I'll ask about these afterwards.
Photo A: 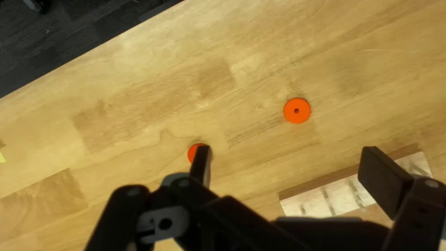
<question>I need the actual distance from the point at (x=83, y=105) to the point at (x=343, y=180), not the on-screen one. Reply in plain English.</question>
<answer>Just about 0.421 m.</answer>
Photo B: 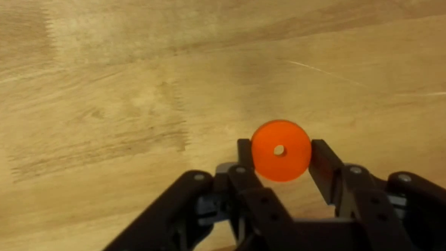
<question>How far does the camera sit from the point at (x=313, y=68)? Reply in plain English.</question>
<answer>Maybe 0.237 m.</answer>
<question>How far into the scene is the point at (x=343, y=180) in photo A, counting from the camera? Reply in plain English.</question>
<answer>I'd estimate 0.414 m.</answer>
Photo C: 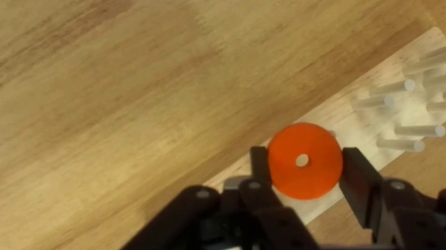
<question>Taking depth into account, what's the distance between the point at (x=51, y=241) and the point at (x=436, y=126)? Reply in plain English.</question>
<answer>About 0.213 m.</answer>
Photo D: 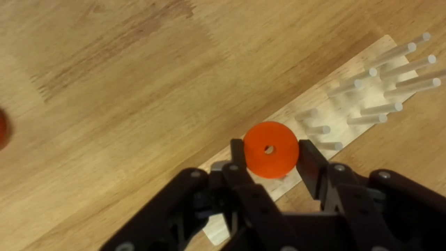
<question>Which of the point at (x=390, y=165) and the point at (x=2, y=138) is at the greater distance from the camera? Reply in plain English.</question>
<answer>The point at (x=390, y=165) sits farther back.</answer>
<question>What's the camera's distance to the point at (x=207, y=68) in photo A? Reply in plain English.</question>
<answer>Maybe 0.416 m.</answer>
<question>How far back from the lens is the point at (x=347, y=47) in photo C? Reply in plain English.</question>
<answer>Maybe 0.217 m.</answer>
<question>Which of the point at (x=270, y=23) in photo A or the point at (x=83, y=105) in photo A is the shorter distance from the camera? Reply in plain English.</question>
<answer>The point at (x=270, y=23) in photo A is closest.</answer>
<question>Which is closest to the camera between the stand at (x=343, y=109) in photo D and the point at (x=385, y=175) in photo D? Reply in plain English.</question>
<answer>The point at (x=385, y=175) in photo D is in front.</answer>
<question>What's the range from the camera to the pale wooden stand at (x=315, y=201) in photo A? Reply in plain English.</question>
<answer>The camera is 0.430 m from the pale wooden stand at (x=315, y=201) in photo A.</answer>
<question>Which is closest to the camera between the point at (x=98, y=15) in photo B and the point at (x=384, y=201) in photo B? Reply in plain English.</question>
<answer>Looks like the point at (x=384, y=201) in photo B.</answer>
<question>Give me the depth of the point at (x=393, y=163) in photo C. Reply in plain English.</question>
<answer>Estimated at 0.217 m.</answer>
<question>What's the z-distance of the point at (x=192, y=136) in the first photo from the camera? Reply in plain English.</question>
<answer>Depth: 0.443 m.</answer>
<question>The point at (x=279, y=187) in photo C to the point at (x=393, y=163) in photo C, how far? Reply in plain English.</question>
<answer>About 0.096 m.</answer>
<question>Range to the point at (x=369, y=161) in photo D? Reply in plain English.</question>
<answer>0.215 m from the camera.</answer>
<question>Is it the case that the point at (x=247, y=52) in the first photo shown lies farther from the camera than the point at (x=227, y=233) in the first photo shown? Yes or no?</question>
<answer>yes</answer>
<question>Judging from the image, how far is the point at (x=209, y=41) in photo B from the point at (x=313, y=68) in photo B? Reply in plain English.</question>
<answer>It's about 0.091 m.</answer>
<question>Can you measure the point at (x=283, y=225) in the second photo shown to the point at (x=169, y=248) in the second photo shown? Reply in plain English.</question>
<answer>That's roughly 0.035 m.</answer>
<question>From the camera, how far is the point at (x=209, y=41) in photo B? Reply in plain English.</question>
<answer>It's 0.222 m away.</answer>
